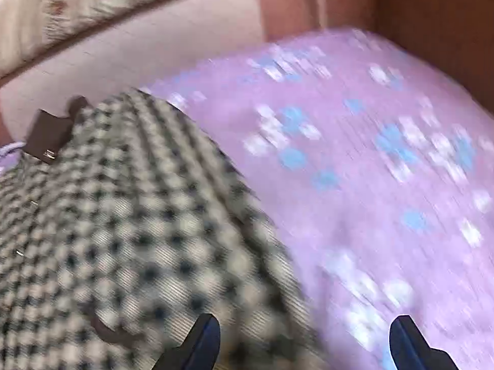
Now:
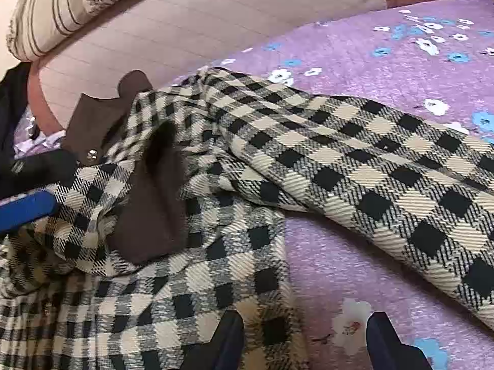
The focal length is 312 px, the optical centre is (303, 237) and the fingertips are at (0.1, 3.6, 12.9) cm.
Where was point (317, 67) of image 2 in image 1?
[200, 94]
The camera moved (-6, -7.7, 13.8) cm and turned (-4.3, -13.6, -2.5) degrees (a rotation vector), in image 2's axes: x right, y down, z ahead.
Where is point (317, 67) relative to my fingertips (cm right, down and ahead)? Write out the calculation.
Same point in image 1: (200, 94)
Lens distortion: too large to triangulate
Depth ≈ 28.1 cm
Right of the camera ≈ 1.4 cm
Down from the camera ≈ -17.2 cm
Offset = (right, down, depth) - fingertips = (1.4, -17.2, 28.1) - (0.1, 3.6, 12.9) = (1.3, -20.8, 15.2) cm
Would closing now pinch that exact spot? no
